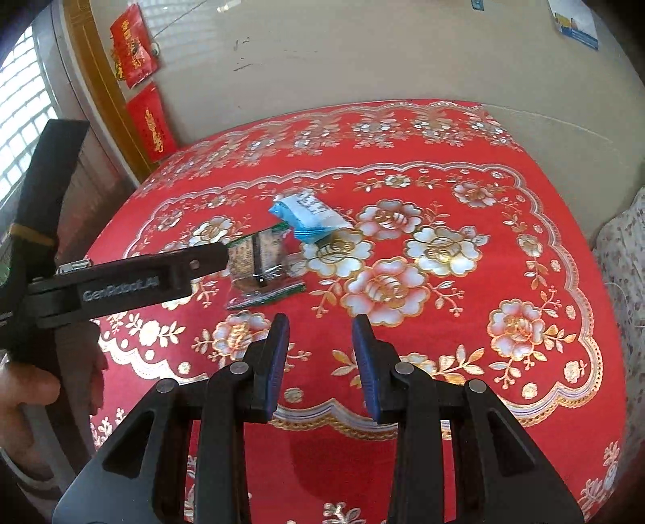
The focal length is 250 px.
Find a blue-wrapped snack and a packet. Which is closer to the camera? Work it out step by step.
Blue-wrapped snack: at (312, 219), depth ≈ 20.5 cm
Packet: at (261, 279), depth ≈ 18.4 cm
Depths: 18.4 < 20.5
Closer: packet
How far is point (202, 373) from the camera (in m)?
0.164
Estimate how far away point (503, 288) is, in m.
0.147
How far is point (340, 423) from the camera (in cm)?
12.5
